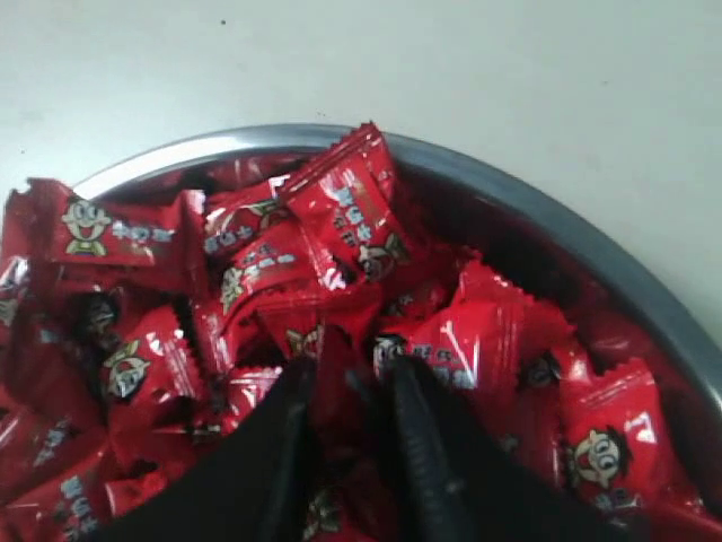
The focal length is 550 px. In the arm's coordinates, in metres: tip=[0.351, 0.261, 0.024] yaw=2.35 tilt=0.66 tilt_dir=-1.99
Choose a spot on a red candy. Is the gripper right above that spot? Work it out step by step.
Red candy: pixel (340, 385)
Where the gripper would land: (357, 394)
Error right in the picture ≈ 0.000 m
Error up in the picture ≈ 0.001 m
Picture right, in the arm's axes = (cos(yaw), sin(yaw)) = (cos(2.35), sin(2.35)) = (-0.703, 0.711)
Picture up, in the arm's axes = (-sin(yaw), cos(yaw)) = (-0.711, -0.703)
Move = error right · picture right + error up · picture up = 0.000 · (-0.703, 0.711) + 0.001 · (-0.711, -0.703) = (-0.001, -0.001) m
Target = tip + move = (0.351, 0.261) + (-0.001, -0.001) = (0.350, 0.260) m
Distance to move = √((-0.001)² + (-0.001)²) = 0.001 m
Lined up (within 0.02 m)? 0.001 < 0.02, so yes
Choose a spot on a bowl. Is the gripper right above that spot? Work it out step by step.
Bowl: pixel (542, 216)
Where the gripper would land: (357, 394)
Error right in the picture ≈ 0.041 m
Error up in the picture ≈ 0.039 m
Picture right, in the arm's axes = (cos(yaw), sin(yaw)) = (cos(2.35), sin(2.35)) = (-0.703, 0.711)
Picture up, in the arm's axes = (-sin(yaw), cos(yaw)) = (-0.711, -0.703)
Move = error right · picture right + error up · picture up = 0.041 · (-0.703, 0.711) + 0.039 · (-0.711, -0.703) = (-0.057, 0.002) m
Target = tip + move = (0.351, 0.261) + (-0.057, 0.002) = (0.294, 0.263) m
Distance to move = √((-0.057)² + 0.002²) = 0.057 m
Lined up (within 0.02 m)? 0.057 ≥ 0.02, so no
